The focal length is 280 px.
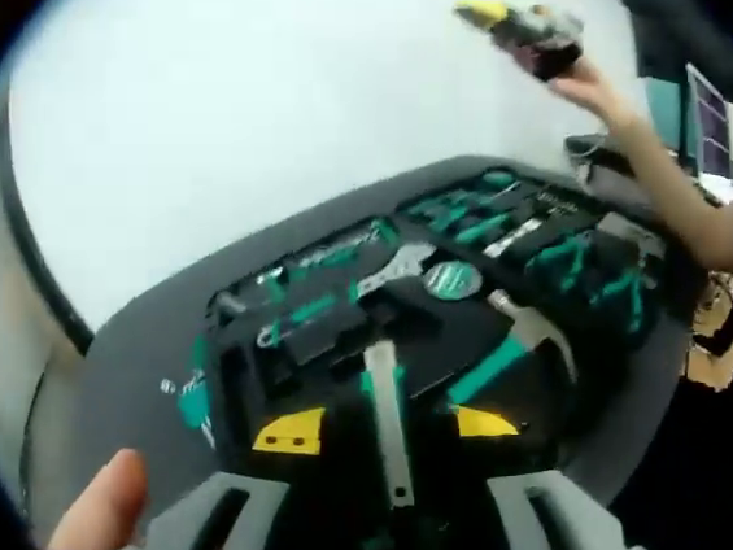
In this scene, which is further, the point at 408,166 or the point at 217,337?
the point at 408,166

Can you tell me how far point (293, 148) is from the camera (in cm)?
54.3

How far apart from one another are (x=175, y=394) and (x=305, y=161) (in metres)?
0.52

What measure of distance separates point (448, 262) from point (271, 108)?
48.9 centimetres

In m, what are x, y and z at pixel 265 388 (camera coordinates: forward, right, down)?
(0.189, -0.079, 0.086)

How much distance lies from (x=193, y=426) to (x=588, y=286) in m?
0.40

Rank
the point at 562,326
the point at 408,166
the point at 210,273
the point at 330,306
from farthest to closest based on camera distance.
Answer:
the point at 408,166 > the point at 210,273 > the point at 330,306 > the point at 562,326

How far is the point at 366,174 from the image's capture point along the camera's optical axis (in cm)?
64.4

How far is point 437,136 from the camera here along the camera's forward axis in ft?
2.20

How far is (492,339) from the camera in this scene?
0.601ft

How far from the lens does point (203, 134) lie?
43.7 centimetres

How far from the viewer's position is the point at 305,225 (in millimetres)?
525

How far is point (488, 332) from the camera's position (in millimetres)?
188

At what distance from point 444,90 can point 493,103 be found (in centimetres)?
20.8

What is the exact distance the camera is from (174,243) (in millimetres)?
506

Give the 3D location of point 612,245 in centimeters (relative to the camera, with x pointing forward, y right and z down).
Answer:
(22.9, 29.3, -4.0)

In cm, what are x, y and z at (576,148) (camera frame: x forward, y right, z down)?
(90.1, 96.3, -61.1)

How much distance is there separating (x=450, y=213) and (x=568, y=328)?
234 mm

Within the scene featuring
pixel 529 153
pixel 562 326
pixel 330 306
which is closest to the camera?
pixel 562 326

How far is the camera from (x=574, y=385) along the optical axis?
0.431 ft

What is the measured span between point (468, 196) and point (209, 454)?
47.1 centimetres

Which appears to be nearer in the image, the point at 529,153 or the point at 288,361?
the point at 288,361

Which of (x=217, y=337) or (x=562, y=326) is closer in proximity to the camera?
(x=562, y=326)
